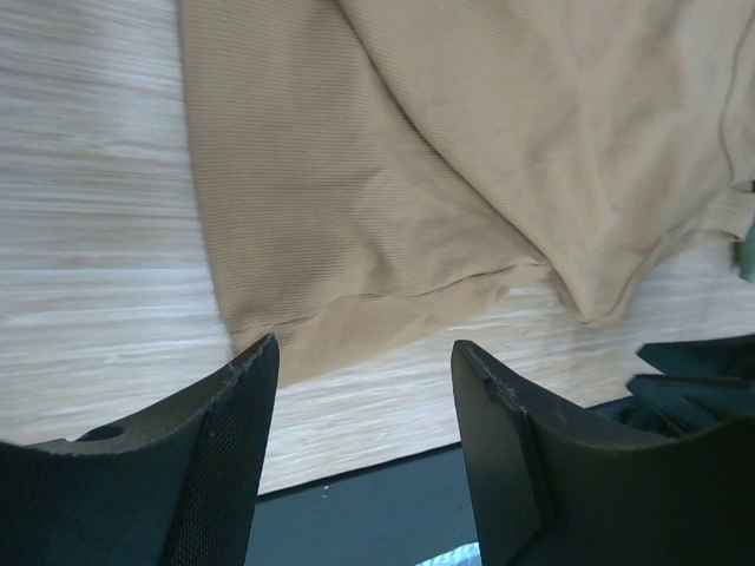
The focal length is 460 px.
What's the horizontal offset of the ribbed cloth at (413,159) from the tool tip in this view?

right 2.2 cm

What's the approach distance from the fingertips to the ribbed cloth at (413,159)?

12.1 cm

